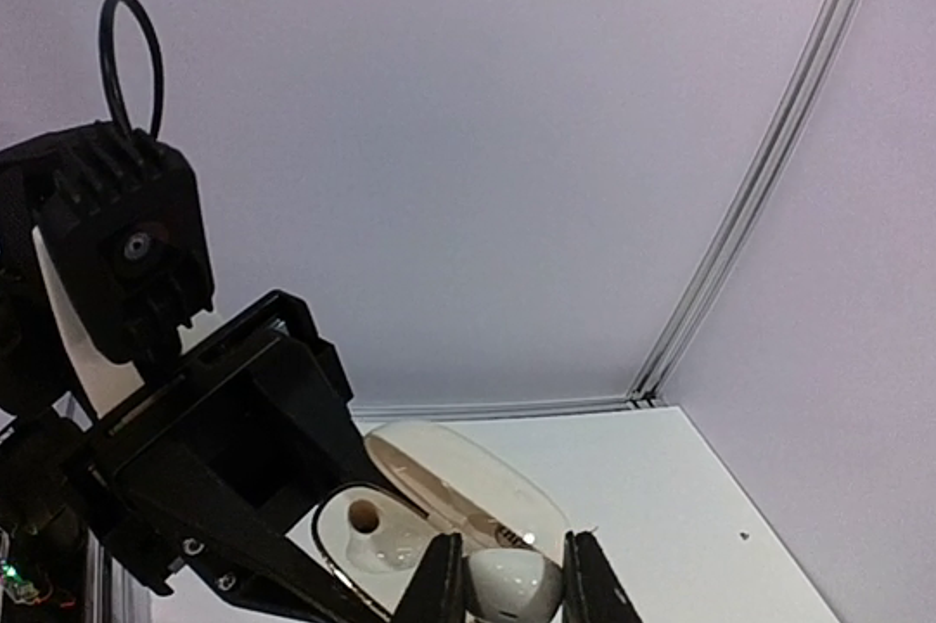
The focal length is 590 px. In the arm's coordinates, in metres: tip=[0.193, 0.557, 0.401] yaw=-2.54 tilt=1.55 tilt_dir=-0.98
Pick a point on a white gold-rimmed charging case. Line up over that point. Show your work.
White gold-rimmed charging case: at (372, 537)
Where the gripper would land: (478, 612)
Error right in the image ≈ -0.023 m
Error up in the image ≈ 0.017 m
Image right, in the arm's axes = (cos(yaw), sin(yaw)) = (cos(-2.54), sin(-2.54)) = (-0.824, -0.566)
Image up, in the arm's axes = (-sin(yaw), cos(yaw)) = (0.566, -0.824)
Move = error right × image right + error up × image up = -0.023 × (-0.824, -0.566) + 0.017 × (0.566, -0.824) = (0.029, -0.001) m
New position = tip + move = (0.193, 0.557) + (0.029, -0.001) = (0.222, 0.556) m
Length of the move = √(0.029² + (-0.001)²) = 0.029 m
Lined up to begin with (within 0.02 m)? 0.029 ≥ 0.02, so no
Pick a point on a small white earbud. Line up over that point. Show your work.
Small white earbud: at (514, 585)
Where the gripper would land: (478, 612)
Error right in the image ≈ -0.002 m
Error up in the image ≈ -0.011 m (as if seen from straight overhead; perspective puts the point's pixel above the landing spot)
Image right, in the arm's axes = (cos(yaw), sin(yaw)) = (cos(-2.54), sin(-2.54)) = (-0.824, -0.566)
Image up, in the arm's axes = (-sin(yaw), cos(yaw)) = (0.566, -0.824)
Move = error right × image right + error up × image up = -0.002 × (-0.824, -0.566) + (-0.011) × (0.566, -0.824) = (-0.005, 0.010) m
New position = tip + move = (0.193, 0.557) + (-0.005, 0.010) = (0.188, 0.567) m
Length of the move = √((-0.005)² + 0.010²) = 0.011 m
Lined up to begin with (within 0.02 m)? 0.011 < 0.02, so yes
